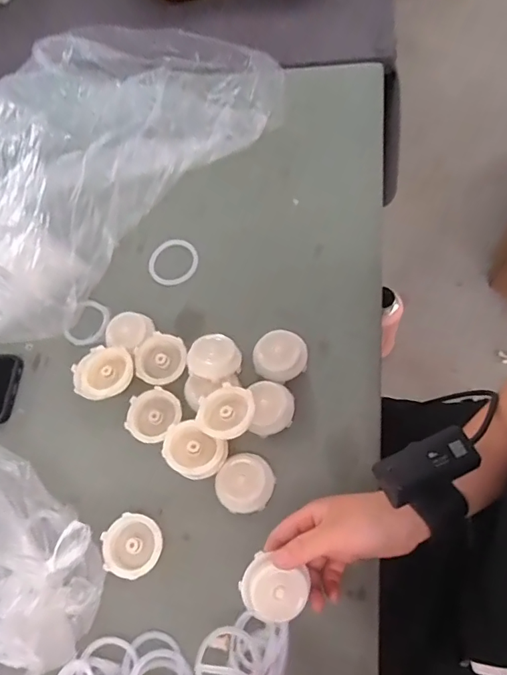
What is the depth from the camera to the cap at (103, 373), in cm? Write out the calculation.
Opposite edges: (72, 373), (133, 373)
True size across the view ≈ 6.2 cm
Size in pixels = 133 - 72 = 61 px
Focal length ≈ 490 px
Distance = focal length * true size / size in pixels = 490 * 6.2 / 61 = 49.8 cm
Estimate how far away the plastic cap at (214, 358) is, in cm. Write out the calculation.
Opposite edges: (186, 358), (242, 358)
True size across the view ≈ 5.5 cm
Size in pixels = 242 - 186 = 56 px
Distance = focal length * true size / size in pixels = 490 * 5.5 / 56 = 48.1 cm
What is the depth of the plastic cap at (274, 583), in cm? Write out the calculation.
Opposite edges: (242, 578), (306, 604)
True size across the view ≈ 5.4 cm
Size in pixels = sqrt((306 - 242)^2 + (604 - 578)^2) = 69 px
Distance = focal length * true size / size in pixels = 490 * 5.4 / 69 = 38.3 cm
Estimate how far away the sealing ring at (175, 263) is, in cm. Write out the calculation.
Opposite edges: (147, 263), (198, 263)
True size across the view ≈ 5.9 cm
Size in pixels = 198 - 147 = 51 px
Distance = focal length * true size / size in pixels = 490 * 5.9 / 51 = 56.7 cm
